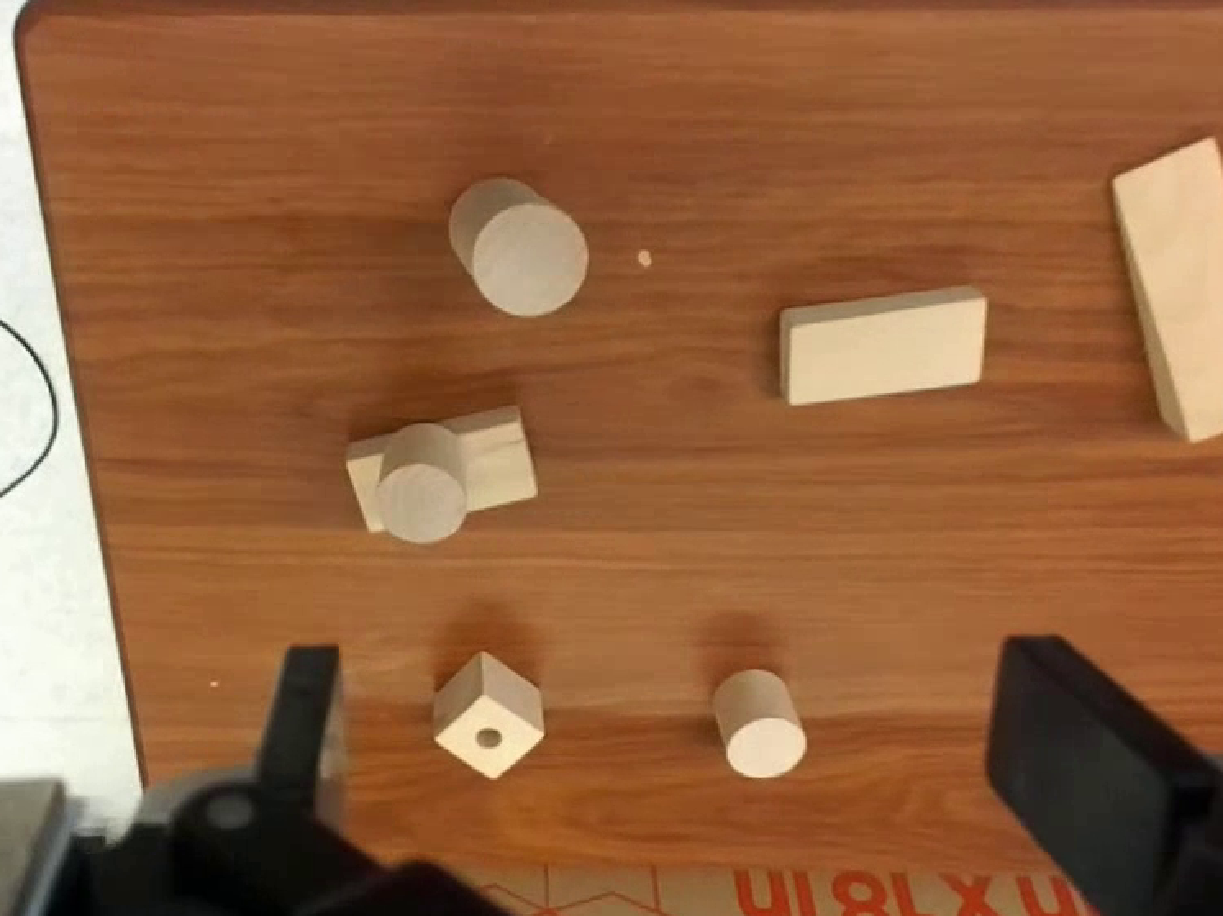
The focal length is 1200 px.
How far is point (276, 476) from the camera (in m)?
0.425
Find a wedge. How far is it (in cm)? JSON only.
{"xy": [1202, 289], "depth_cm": 37.3}
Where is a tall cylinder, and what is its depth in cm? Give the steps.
Pixel: (528, 254)
Edges: (470, 277), (566, 213)
Size in the image = √((566 - 470)² + (277 - 213)²) = 115 px
Real size ≈ 3.1 cm
Distance from the camera = focal length × real size / size in the image = 1200 × 3.1 / 115 = 32.3 cm
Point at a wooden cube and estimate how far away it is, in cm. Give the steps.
Pixel: (489, 718)
Edges: (446, 684), (530, 749)
Size in the image = √((530 - 446)² + (749 - 684)²) = 106 px
Real size ≈ 4.0 cm
Distance from the camera = focal length × real size / size in the image = 1200 × 4.0 / 106 = 45.3 cm
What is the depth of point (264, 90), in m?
0.362
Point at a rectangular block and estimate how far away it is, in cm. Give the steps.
Pixel: (882, 348)
Edges: (781, 358), (985, 333)
Size in the image = √((985 - 781)² + (358 - 333)²) = 206 px
Real size ≈ 6.3 cm
Distance from the camera = focal length × real size / size in the image = 1200 × 6.3 / 206 = 36.7 cm
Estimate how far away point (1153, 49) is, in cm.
35.4
